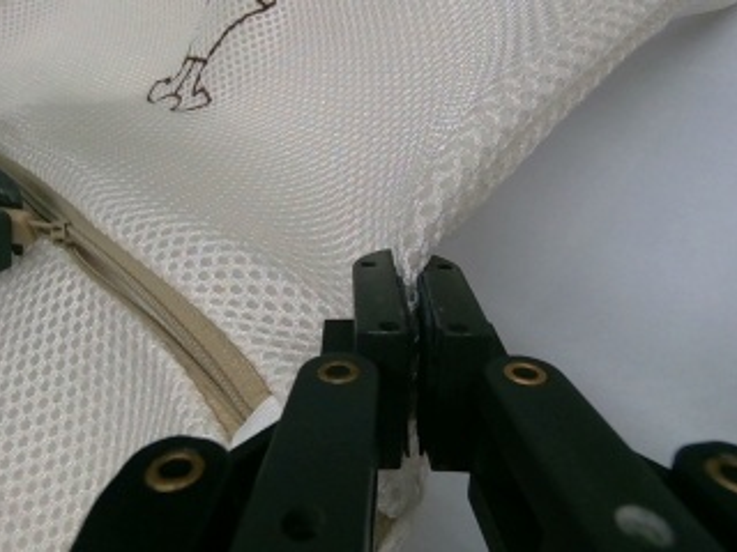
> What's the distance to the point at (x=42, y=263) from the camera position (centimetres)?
15 cm
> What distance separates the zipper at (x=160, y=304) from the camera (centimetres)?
13 cm
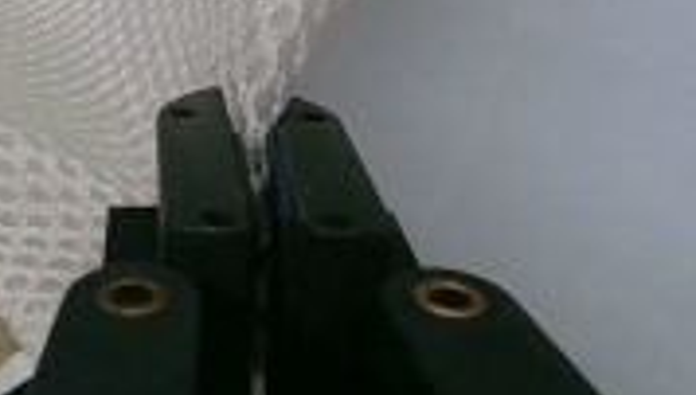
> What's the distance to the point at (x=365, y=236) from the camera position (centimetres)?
8 cm
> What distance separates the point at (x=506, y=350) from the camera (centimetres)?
7 cm
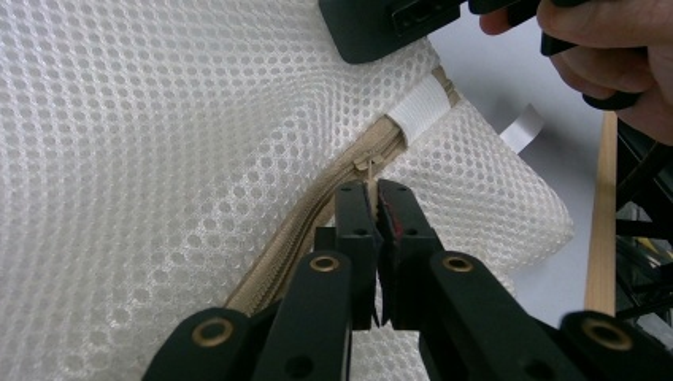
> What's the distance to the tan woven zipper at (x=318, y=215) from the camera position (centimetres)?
12 cm
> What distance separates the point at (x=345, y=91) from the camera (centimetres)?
16 cm
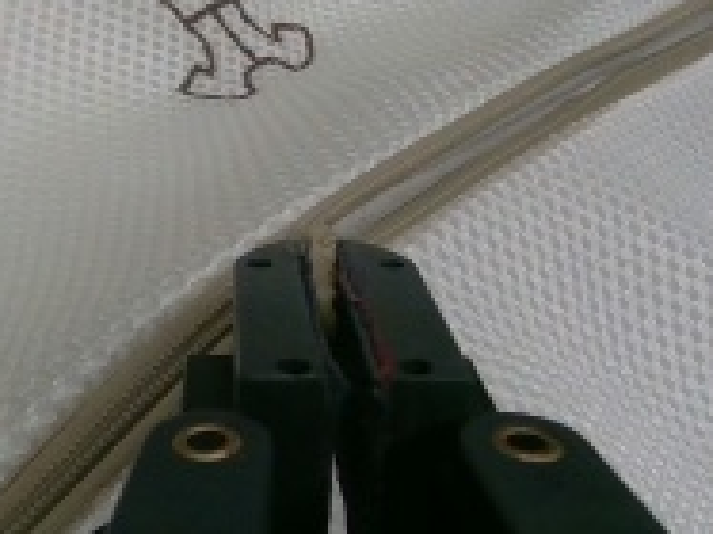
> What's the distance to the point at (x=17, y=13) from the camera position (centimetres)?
20 cm
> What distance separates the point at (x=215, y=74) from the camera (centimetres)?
22 cm
